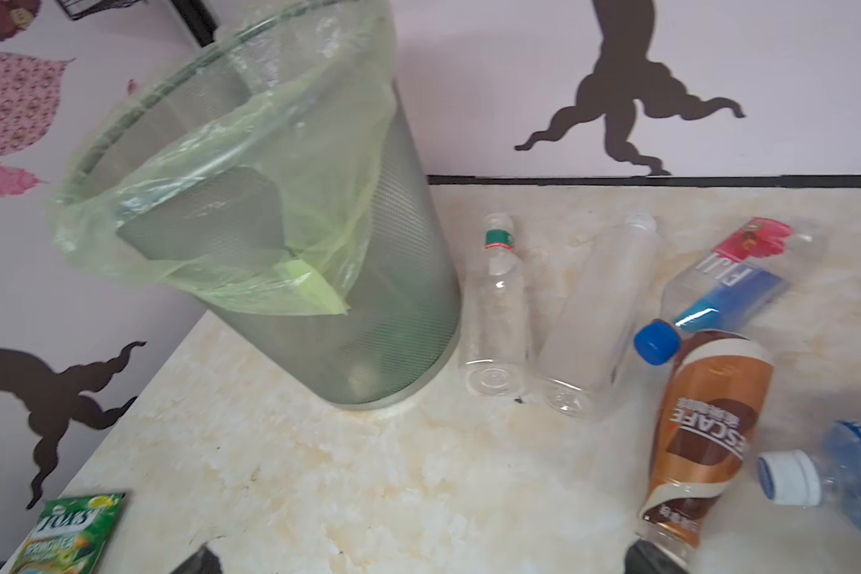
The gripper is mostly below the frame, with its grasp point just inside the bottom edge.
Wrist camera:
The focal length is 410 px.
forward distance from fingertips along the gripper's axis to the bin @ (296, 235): 18.6 cm.
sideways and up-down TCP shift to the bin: 7.3 cm left, 2.3 cm up.
